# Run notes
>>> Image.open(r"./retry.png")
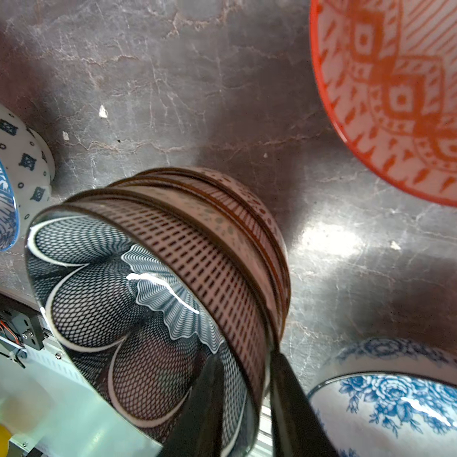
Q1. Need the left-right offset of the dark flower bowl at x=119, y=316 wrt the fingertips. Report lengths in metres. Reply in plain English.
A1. Best guess: 0.072 m to the left.

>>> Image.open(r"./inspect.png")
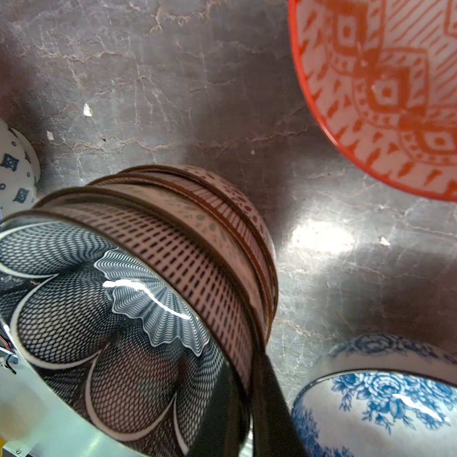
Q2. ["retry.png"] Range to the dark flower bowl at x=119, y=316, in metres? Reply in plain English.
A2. Close to 0.146 m.

